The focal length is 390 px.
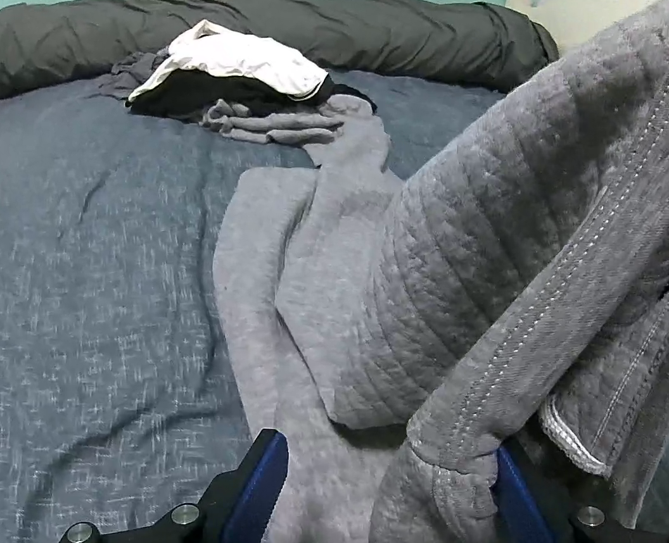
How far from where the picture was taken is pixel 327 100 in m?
0.619

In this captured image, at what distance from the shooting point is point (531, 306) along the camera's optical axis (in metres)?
0.078

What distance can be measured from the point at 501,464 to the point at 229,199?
410 millimetres

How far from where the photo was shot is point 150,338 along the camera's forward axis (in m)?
0.288

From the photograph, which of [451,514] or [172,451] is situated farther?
[172,451]

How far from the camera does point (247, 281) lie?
322 millimetres

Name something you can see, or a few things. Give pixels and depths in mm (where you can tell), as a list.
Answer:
- blue bedspread (37,281)
- grey quilted garment (487,255): 96 mm

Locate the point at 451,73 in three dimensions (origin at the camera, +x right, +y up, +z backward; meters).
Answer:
(0.298, 0.561, -0.953)

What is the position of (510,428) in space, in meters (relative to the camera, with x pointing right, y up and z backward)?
(0.043, -0.038, -0.084)

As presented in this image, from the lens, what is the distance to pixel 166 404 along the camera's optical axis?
0.831ft

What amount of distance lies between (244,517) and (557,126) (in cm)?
11.2

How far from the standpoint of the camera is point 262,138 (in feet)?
1.811

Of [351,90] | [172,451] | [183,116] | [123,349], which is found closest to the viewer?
[172,451]

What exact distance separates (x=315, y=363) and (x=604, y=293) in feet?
0.662

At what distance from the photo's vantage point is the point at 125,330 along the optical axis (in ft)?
0.949

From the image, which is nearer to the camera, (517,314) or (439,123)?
(517,314)

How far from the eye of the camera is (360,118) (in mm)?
640

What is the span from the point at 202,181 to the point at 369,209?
218 millimetres
